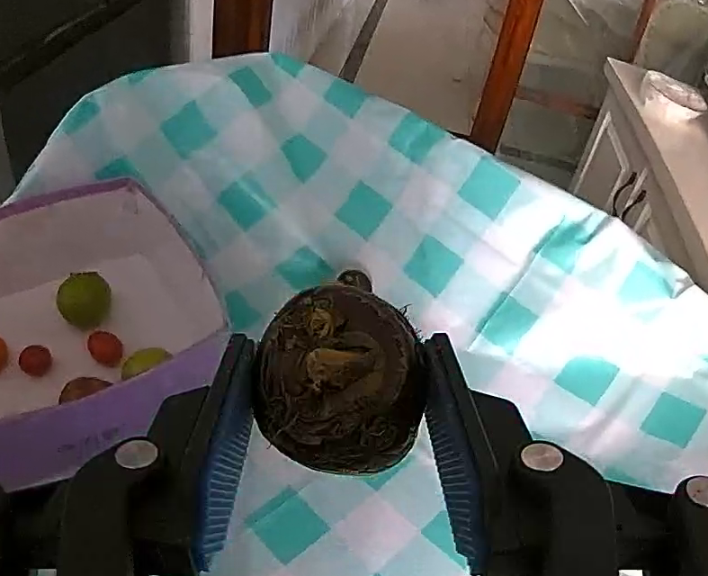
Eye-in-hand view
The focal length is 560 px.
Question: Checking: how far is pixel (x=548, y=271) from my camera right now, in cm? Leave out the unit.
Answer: 59.5

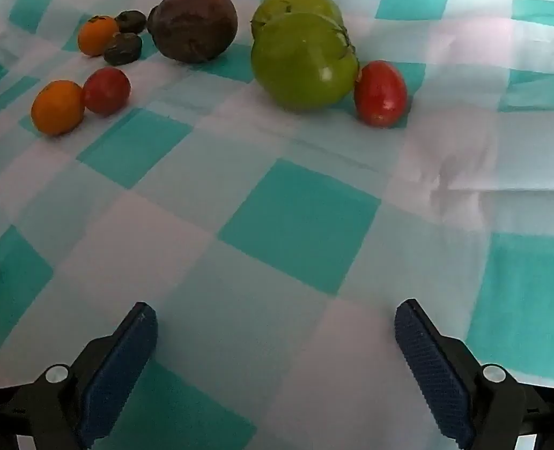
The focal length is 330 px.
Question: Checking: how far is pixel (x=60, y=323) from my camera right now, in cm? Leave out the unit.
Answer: 8.8

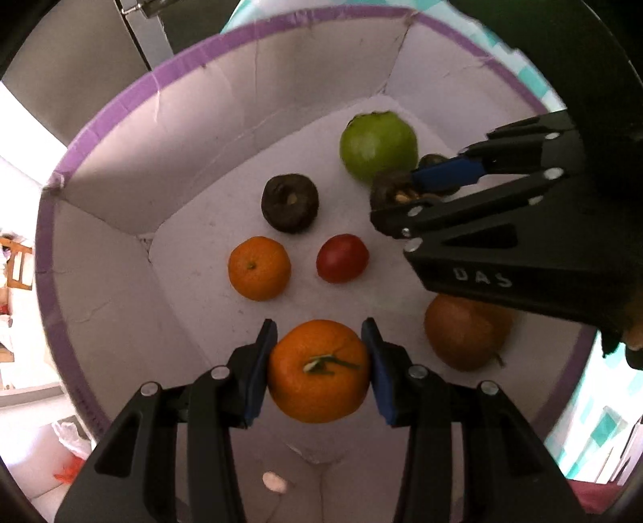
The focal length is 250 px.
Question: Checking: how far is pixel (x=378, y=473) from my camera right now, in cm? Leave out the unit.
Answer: 11.5

